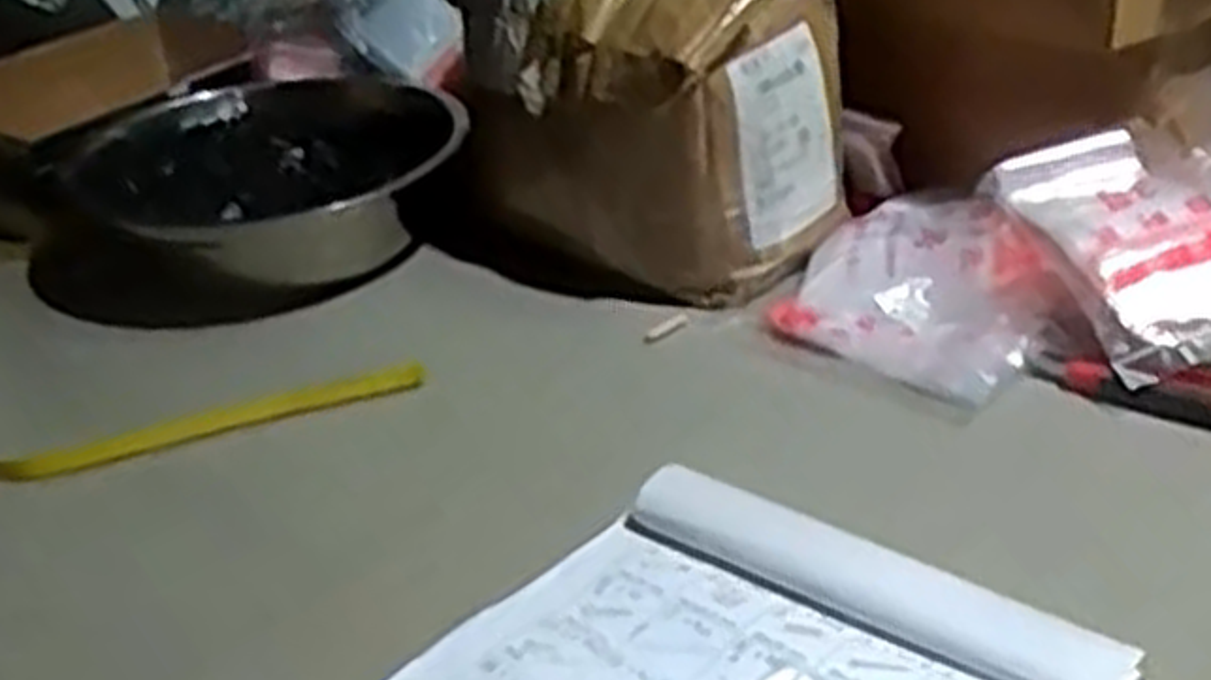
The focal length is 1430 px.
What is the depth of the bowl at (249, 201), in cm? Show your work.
Edge pixels: (38, 177), (469, 132)
Physical size ~ 27.5 cm
Size in pixels = sqrt((469 - 38)**2 + (177 - 132)**2) = 433 px
Distance from the camera = focal length * physical size / size in pixels = 1430 * 27.5 / 433 = 90.8 cm
